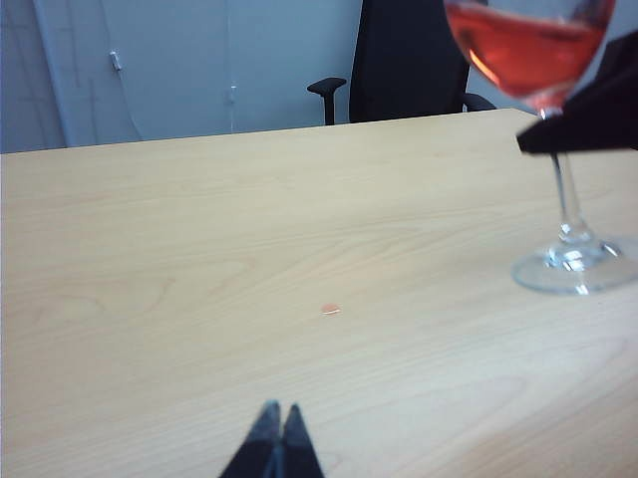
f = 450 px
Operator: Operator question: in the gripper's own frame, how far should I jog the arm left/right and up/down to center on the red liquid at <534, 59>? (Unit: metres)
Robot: 0.104 metres right, 0.050 metres up
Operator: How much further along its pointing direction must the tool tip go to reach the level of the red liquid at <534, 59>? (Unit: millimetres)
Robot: 162 millimetres
